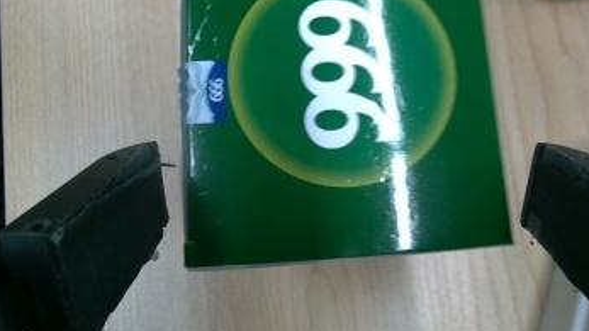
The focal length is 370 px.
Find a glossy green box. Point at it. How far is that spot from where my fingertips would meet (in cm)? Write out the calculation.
Where the fingertips would meet: at (342, 155), depth ≈ 11.2 cm
Glossy green box: at (342, 157), depth ≈ 8.5 cm
Forward = object depth − fingertip depth = 8.5 − 11.2 = -2.7 cm
Right of the fingertips ≈ -0.2 cm
Down from the fingertips ≈ -0.1 cm
Distance = √(forward² + right² + down²) = √((-2.7)² + (-0.2)² + (-0.1)²) = 2.7 cm
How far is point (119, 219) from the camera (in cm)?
6.9
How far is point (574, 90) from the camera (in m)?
0.168
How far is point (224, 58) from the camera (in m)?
0.088
